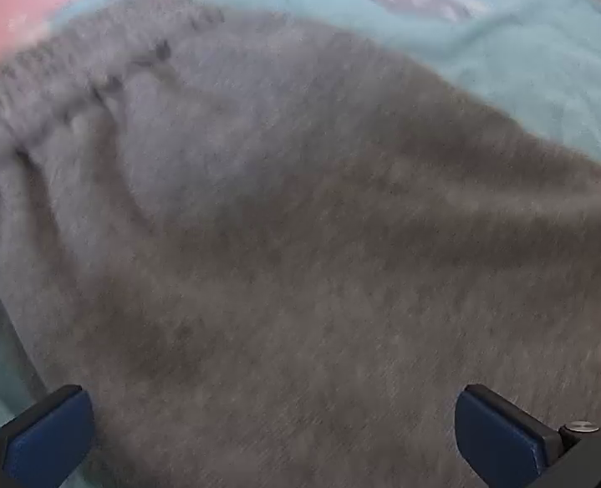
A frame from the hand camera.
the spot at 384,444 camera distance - 192 mm
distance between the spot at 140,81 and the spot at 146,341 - 99 mm
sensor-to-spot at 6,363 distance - 204 mm
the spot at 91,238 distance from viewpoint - 192 mm
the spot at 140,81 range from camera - 226 mm
